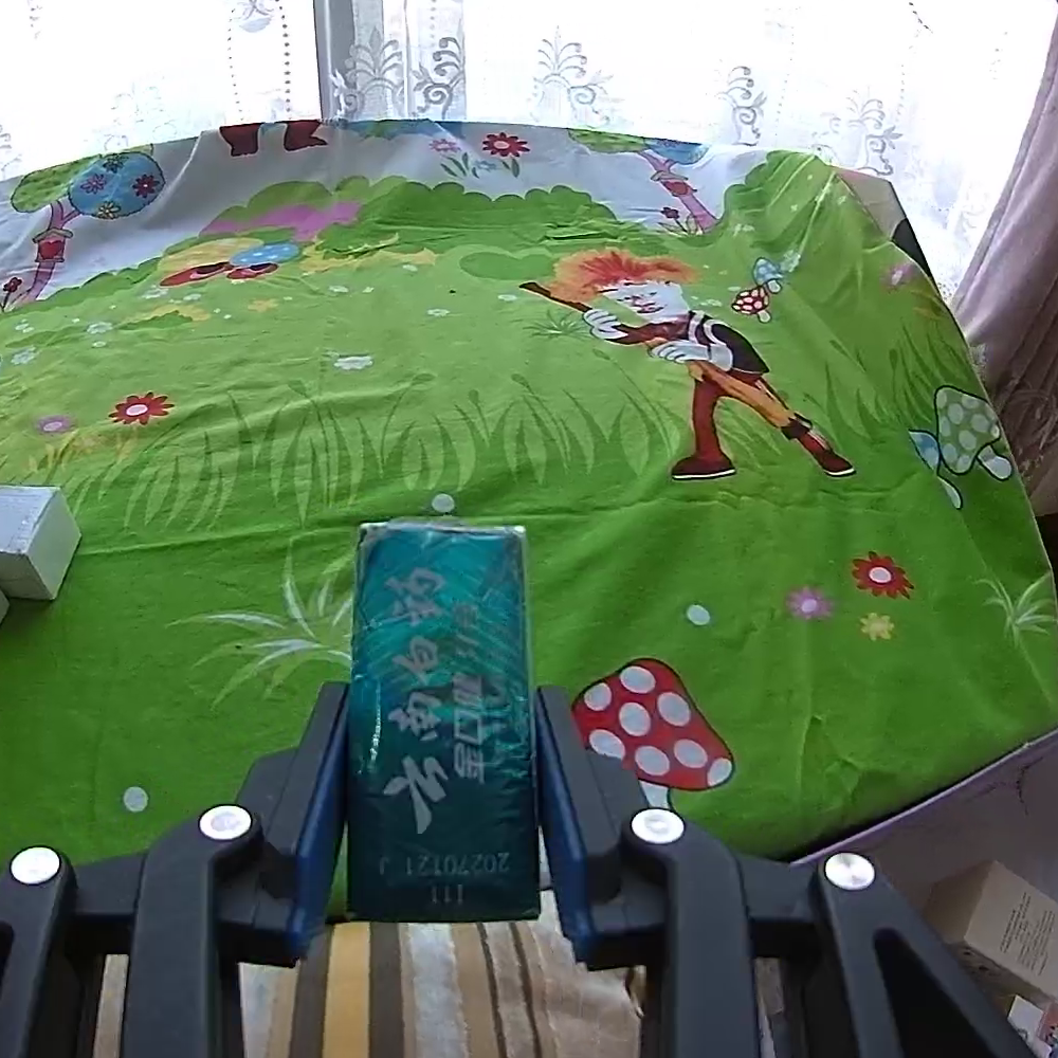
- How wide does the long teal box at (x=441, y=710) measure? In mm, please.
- 30 millimetres
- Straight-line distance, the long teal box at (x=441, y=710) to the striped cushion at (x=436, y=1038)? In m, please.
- 0.09 metres
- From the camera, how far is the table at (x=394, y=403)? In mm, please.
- 337 millimetres
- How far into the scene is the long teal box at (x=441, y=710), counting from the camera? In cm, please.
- 10 centimetres
